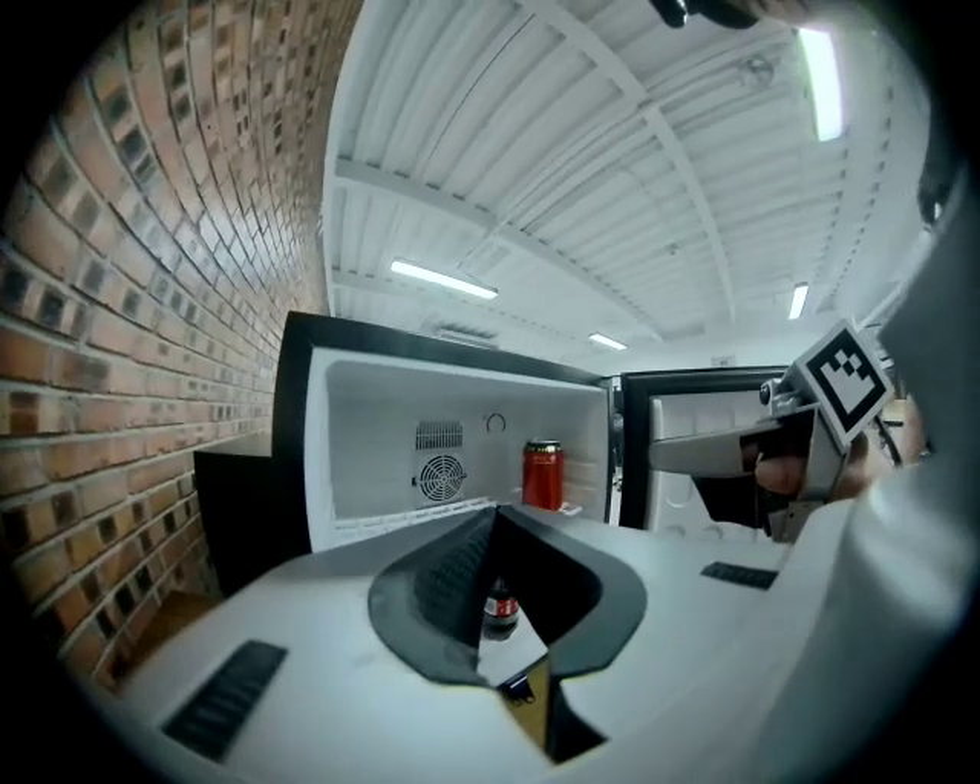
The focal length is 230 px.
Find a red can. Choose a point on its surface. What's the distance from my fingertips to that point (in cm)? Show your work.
Where the fingertips would meet: pixel (508, 496), depth: about 11.0 cm
Red can: pixel (544, 475), depth: about 32.8 cm
Ahead = object depth - fingertip depth = 32.8 - 11.0 = 21.8 cm
Right of the fingertips: about 6.9 cm
Down from the fingertips: about 7.4 cm
Distance = sqrt(ahead^2 + right^2 + down^2) = sqrt(21.8^2 + 6.9^2 + 7.4^2) = 24.0 cm
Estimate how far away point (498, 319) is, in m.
3.47
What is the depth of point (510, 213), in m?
1.54
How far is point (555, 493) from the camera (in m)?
0.33
